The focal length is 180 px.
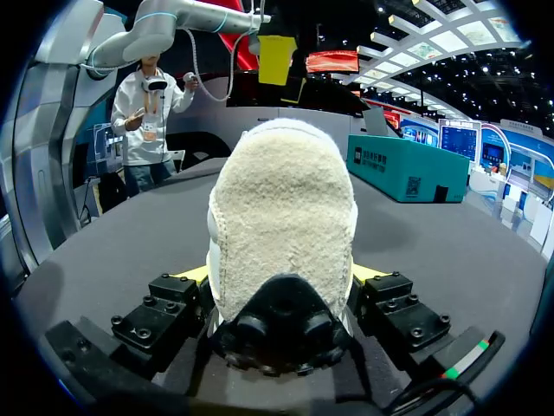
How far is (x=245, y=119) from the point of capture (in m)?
2.33

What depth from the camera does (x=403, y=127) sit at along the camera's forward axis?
4.34 metres

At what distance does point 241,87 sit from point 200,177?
7.600ft

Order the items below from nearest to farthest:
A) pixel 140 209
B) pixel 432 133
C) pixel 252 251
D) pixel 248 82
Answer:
pixel 252 251
pixel 140 209
pixel 248 82
pixel 432 133

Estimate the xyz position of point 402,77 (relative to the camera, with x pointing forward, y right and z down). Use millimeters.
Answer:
(4026, 3994, -3999)

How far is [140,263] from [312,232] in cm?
19.0

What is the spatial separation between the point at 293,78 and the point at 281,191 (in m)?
0.19

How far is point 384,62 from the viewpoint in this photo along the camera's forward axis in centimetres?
395.4

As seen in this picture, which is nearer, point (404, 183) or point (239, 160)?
point (239, 160)

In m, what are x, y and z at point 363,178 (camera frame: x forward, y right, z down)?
(0.531, 0.255, -0.067)

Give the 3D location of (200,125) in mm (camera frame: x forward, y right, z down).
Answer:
(2334, -1173, -1078)

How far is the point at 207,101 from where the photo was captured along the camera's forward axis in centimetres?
224.9

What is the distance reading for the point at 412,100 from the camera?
4372 mm

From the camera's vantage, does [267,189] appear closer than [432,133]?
Yes

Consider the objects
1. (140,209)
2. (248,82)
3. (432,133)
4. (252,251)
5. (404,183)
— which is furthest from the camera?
(432,133)

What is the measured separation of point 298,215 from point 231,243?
27 millimetres

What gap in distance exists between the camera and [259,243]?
66 mm

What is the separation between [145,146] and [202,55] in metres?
3.06

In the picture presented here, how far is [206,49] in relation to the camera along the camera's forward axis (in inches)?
97.72

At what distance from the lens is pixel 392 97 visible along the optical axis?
14.595 ft

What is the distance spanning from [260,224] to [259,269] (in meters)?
0.02

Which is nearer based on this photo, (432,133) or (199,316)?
(199,316)

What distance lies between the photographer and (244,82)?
2189mm
